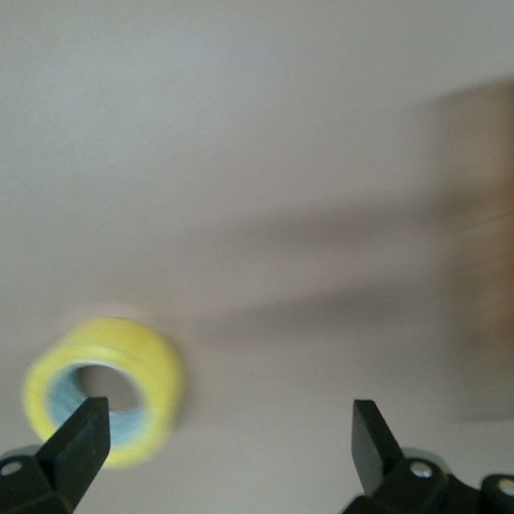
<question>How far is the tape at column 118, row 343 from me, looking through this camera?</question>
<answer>319 millimetres.</answer>
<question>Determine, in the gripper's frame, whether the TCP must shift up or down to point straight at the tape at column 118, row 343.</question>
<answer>Down.</answer>
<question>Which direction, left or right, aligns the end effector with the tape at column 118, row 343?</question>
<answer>Left.</answer>
